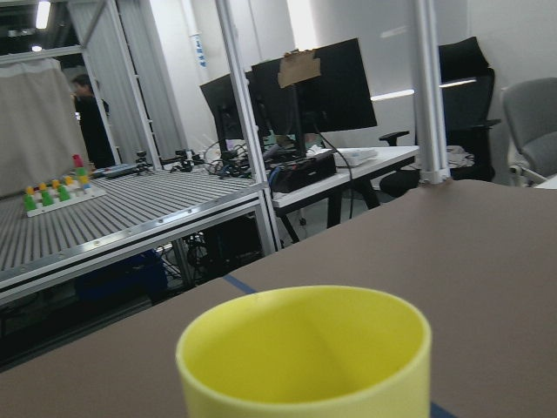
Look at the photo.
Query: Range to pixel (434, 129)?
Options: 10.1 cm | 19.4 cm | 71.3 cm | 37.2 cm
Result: 71.3 cm
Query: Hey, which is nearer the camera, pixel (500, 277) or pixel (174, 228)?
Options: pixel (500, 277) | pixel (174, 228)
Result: pixel (500, 277)
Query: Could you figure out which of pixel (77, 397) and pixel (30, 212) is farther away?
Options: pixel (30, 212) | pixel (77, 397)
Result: pixel (30, 212)
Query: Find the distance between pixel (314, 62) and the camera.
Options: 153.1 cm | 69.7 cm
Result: 153.1 cm
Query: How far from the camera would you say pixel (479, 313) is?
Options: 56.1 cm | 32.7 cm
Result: 32.7 cm
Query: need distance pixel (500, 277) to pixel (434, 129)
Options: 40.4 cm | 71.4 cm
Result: 40.4 cm
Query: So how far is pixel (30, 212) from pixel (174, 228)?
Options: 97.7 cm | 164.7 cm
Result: 97.7 cm
